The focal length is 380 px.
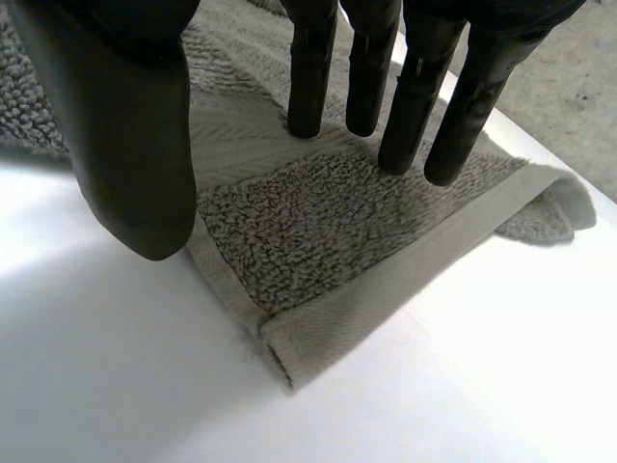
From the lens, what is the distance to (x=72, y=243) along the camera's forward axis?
0.104 meters

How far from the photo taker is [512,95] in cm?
56.9

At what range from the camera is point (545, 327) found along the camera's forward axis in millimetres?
182

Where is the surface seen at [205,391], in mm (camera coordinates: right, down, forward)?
(-25, 42, 97)

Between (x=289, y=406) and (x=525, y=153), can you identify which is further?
(x=525, y=153)

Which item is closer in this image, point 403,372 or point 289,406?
point 289,406

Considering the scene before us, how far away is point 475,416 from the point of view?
0.129 meters

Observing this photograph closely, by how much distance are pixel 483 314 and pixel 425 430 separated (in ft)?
0.228

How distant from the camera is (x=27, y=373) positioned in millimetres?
84

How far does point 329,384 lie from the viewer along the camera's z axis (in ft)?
0.368

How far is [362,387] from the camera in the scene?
11.7 centimetres

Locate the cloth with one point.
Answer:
(329, 231)

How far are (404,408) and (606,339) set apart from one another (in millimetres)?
159

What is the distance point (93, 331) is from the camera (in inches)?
3.69

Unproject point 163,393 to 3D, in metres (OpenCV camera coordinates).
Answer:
(-0.035, 0.040, 0.092)

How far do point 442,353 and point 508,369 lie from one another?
0.109ft

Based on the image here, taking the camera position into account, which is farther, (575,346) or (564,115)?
(564,115)

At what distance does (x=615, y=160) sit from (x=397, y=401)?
0.583m
